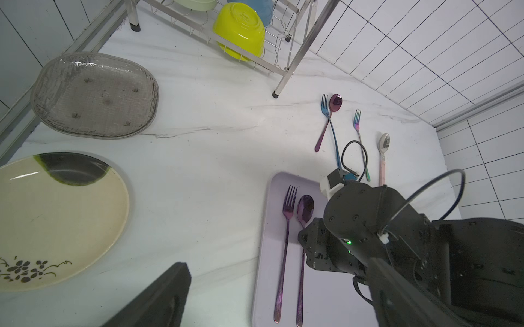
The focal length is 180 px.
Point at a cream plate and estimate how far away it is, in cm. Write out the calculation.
Pixel: (56, 220)
Endpoints: (64, 152), (64, 279)
Size in the image = 279 - 152 = 127 px
True size: about 14.8 cm
Distance from the camera = focal length * true size / size in the image = 180 * 14.8 / 127 = 21.0 cm
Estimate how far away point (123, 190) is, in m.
0.260
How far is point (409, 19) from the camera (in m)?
0.500
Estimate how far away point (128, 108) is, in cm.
30.3
